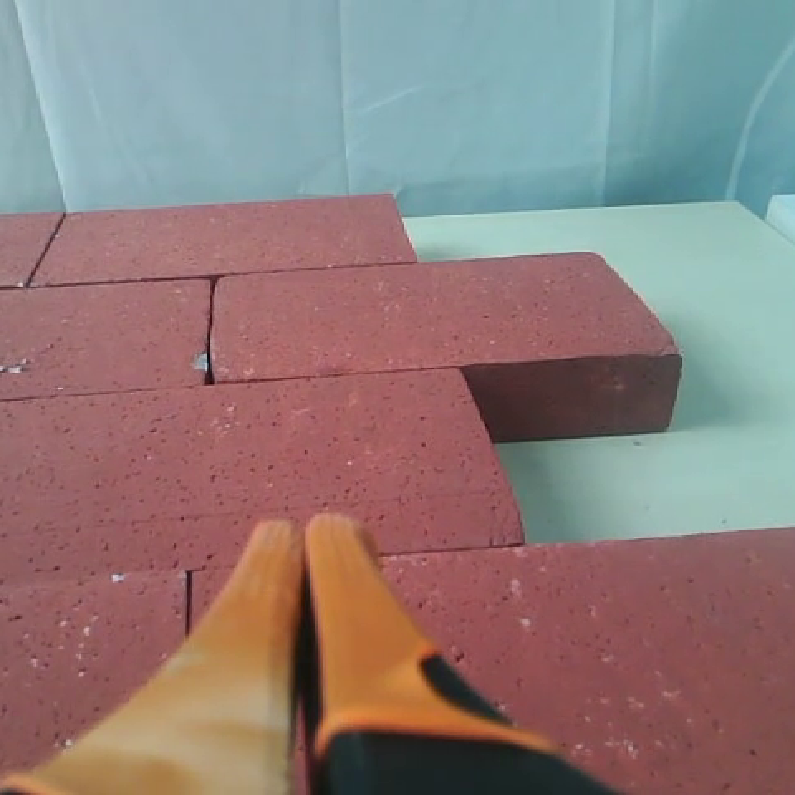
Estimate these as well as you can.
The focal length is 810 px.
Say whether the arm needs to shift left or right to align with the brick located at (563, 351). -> With respect to the fingers, the brick located at (563, 351) is located on the right.
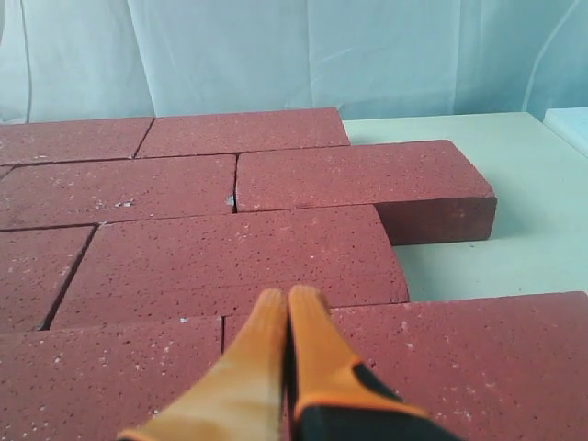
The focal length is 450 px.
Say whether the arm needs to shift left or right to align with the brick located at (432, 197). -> With respect to the fingers, the brick located at (432, 197) is located on the right.
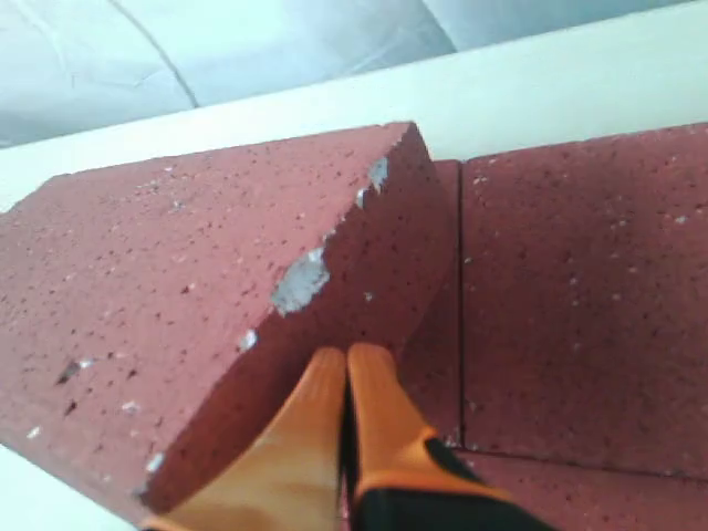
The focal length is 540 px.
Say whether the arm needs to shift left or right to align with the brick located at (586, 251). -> With respect to the fingers, the brick located at (586, 251) is located on the right.
